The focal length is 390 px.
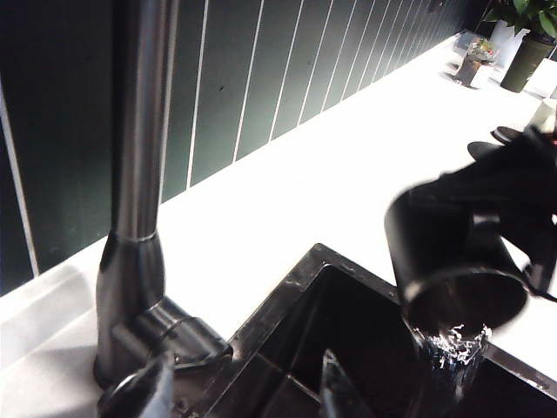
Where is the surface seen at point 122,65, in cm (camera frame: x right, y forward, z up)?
(-6.4, 15.6, 5.7)

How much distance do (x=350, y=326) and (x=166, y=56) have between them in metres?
0.375

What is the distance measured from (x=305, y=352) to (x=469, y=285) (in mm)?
278

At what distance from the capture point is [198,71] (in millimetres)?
320

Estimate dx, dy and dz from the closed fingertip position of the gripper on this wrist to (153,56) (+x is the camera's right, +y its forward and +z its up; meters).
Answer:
(-0.043, 0.061, 0.098)

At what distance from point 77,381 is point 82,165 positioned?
0.505ft

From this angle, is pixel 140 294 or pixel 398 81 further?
pixel 398 81

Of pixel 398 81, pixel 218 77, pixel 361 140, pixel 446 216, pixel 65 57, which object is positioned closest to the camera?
pixel 65 57

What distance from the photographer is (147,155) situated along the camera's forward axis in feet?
0.592

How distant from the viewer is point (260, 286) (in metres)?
0.399

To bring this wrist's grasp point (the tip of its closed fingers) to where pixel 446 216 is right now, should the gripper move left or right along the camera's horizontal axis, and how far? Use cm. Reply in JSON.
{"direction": "right", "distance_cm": 12.2}

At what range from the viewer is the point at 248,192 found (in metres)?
0.513

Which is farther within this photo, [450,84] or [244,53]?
[450,84]

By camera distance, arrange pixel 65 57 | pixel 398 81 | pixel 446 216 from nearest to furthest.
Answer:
1. pixel 65 57
2. pixel 446 216
3. pixel 398 81

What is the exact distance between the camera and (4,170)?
8.51 inches

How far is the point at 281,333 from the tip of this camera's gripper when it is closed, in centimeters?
30.5

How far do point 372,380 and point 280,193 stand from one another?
0.850 ft

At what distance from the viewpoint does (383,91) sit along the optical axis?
877mm

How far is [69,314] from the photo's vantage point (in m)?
0.303

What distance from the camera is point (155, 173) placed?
0.190m

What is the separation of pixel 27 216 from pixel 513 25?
1.581m

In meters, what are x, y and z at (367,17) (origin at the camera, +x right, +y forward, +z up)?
(0.121, 0.587, 0.284)

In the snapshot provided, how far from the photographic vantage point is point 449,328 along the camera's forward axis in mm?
293

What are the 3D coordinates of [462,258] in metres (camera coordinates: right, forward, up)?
(0.117, 0.263, -0.032)

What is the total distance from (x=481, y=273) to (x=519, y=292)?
28 millimetres

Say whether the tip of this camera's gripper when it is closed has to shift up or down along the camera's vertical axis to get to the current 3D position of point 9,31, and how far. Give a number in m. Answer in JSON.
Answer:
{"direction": "up", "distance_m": 0.121}

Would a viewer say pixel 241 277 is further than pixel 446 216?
Yes
